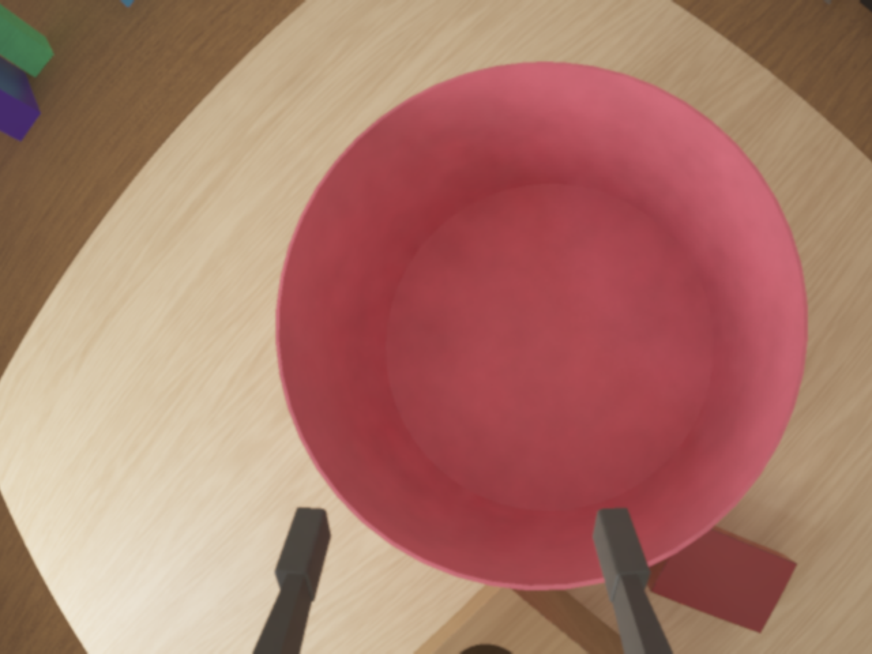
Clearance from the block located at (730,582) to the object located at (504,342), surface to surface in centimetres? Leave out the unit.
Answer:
2.6
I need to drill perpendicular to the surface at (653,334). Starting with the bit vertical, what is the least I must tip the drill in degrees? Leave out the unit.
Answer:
0
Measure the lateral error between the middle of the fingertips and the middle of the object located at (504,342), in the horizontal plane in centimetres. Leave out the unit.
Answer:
7.4
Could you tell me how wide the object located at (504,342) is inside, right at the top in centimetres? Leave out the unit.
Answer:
23.4
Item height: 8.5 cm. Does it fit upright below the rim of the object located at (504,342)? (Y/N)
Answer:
Y.
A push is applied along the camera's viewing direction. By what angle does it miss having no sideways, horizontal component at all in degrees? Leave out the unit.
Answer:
17
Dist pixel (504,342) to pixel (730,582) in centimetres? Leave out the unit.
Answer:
20.9
